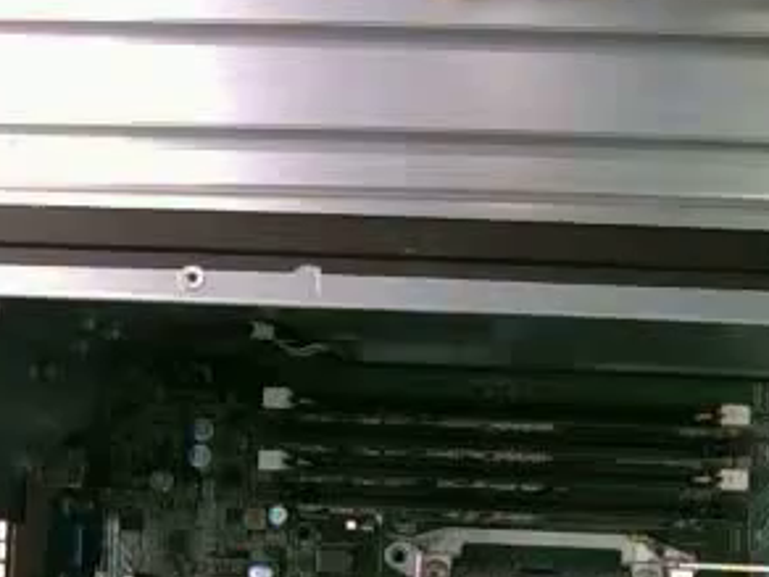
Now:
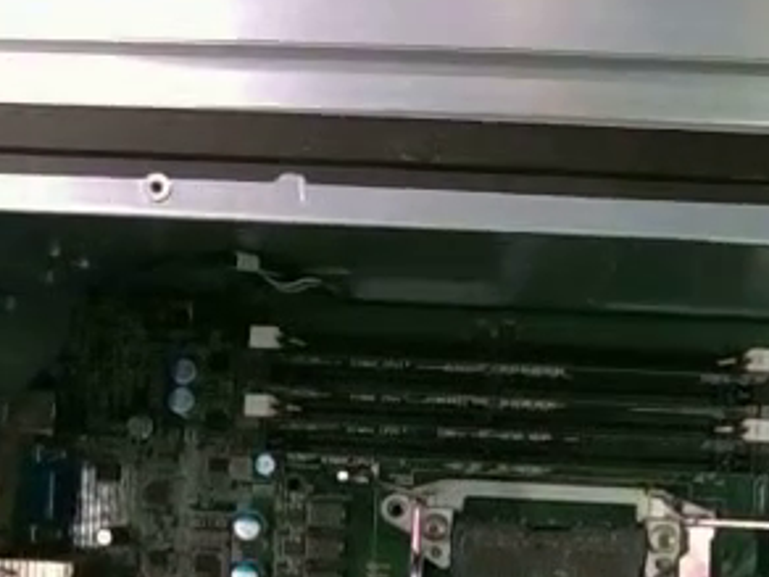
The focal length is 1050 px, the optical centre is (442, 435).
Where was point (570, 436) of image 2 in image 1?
[559, 486]
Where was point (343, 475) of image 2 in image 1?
[350, 524]
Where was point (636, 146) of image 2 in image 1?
[607, 240]
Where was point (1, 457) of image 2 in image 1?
[34, 510]
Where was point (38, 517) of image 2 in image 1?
[67, 566]
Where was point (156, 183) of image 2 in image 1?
[192, 274]
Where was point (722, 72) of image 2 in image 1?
[696, 150]
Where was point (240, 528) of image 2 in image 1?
[255, 574]
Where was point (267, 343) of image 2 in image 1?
[279, 403]
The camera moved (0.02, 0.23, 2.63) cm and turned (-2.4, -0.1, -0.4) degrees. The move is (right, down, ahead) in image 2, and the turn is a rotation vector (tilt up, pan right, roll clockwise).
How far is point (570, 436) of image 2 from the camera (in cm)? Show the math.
In image 1: (559, 486)
Lens distortion: small
Corrected for the turn = (559, 486) rotated by (2.4, 0.1, 0.4) degrees = (561, 443)
Disparity in x = 561 - 570 = -9 px, too small to triangulate
Estimated depth ≈ 32.2 cm
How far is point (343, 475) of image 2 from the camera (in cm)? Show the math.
In image 1: (350, 524)
Lens distortion: small
Corrected for the turn = (350, 524) rotated by (2.4, 0.1, 0.4) degrees = (352, 479)
Disparity in x = 352 - 343 = 9 px, too small to triangulate
Estimated depth ≈ 32.3 cm
